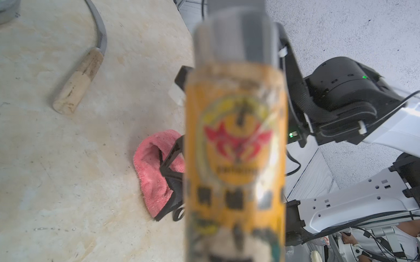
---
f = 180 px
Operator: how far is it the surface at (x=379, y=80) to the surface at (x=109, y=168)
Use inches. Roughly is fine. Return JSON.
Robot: {"result_in": 14}
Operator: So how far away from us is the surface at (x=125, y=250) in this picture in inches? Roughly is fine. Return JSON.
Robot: {"result_in": 9}
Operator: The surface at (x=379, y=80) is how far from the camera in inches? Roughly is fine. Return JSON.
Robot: {"result_in": 7}
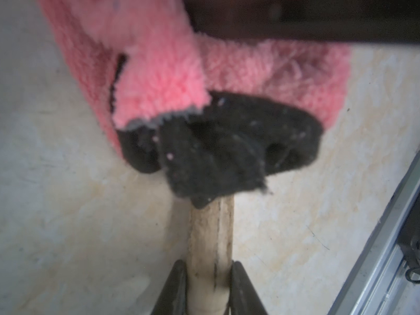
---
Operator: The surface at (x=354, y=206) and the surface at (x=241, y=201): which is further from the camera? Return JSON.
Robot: {"result": "surface at (x=354, y=206)"}
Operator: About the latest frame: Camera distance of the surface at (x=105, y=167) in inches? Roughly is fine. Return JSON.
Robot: {"result_in": 3}
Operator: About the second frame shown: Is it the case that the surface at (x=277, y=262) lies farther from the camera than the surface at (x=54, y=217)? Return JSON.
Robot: {"result": true}
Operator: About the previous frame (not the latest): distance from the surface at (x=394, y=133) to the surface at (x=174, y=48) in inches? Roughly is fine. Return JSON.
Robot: {"result_in": 21}
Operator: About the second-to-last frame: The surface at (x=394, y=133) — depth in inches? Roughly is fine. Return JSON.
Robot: {"result_in": 8}
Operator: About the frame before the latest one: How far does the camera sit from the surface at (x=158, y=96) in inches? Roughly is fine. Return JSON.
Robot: {"result_in": 17}
